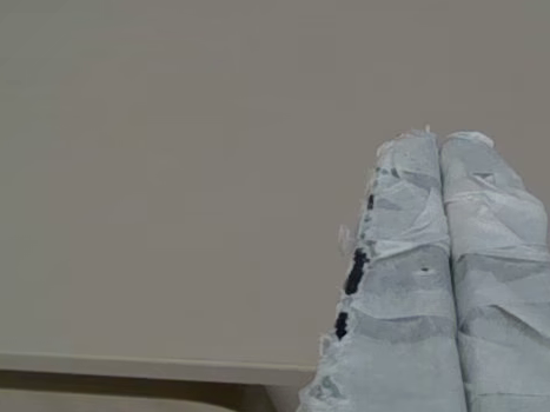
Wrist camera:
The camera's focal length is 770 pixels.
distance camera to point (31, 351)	0.255 metres.
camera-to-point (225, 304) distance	0.256 metres.
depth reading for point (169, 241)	0.275 metres.
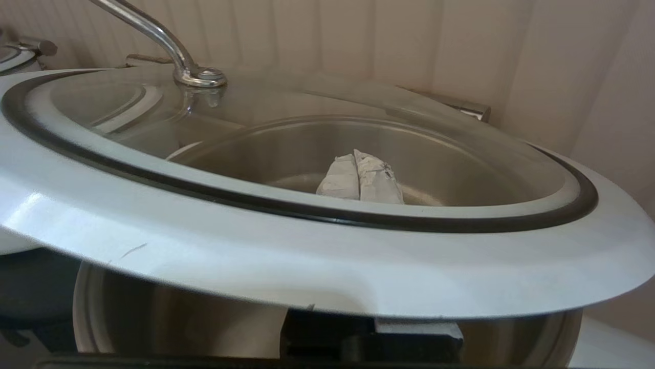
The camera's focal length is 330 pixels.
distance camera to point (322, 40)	0.428 metres.
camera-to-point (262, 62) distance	0.503 metres.
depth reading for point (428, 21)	0.347 metres.
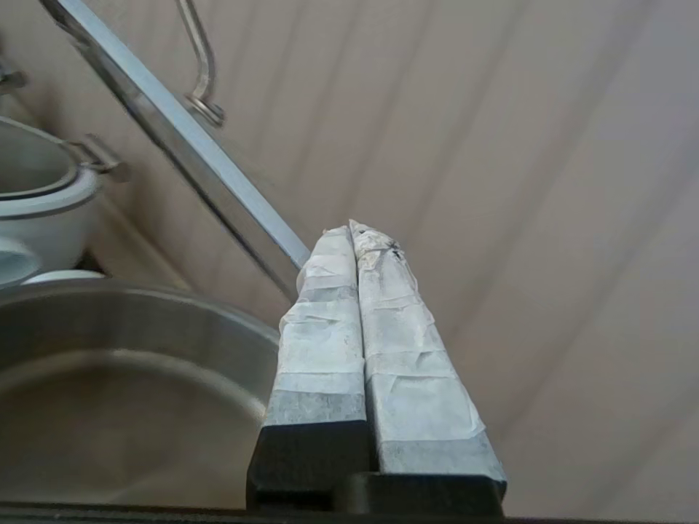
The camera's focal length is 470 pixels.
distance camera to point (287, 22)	0.495 metres.
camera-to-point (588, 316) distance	0.333 metres.
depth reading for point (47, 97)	0.933 metres.
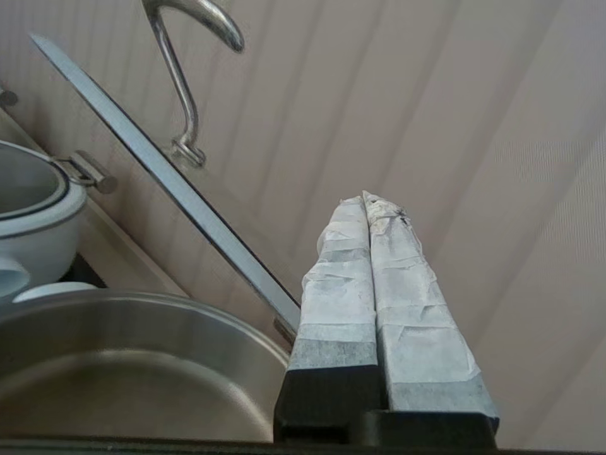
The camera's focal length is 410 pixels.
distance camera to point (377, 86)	0.401 metres.
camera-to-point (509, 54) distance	0.318 metres.
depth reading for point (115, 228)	0.745 metres.
